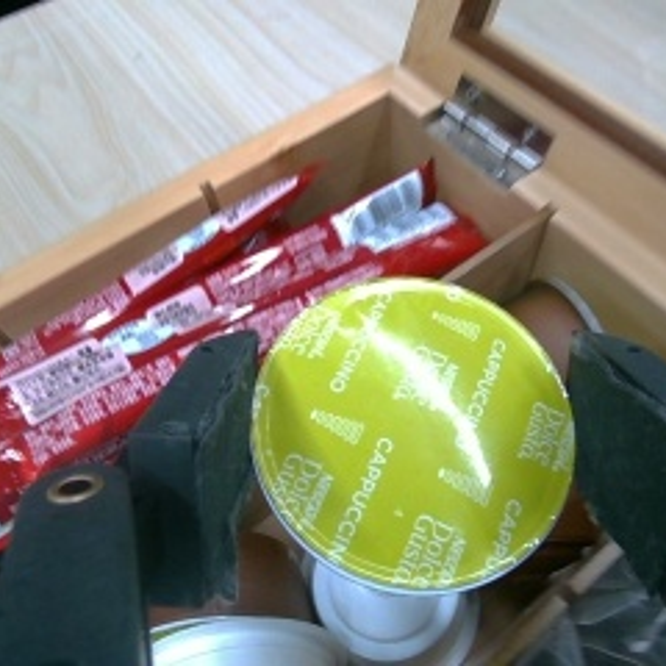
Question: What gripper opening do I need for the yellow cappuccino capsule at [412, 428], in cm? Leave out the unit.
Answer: 4.5

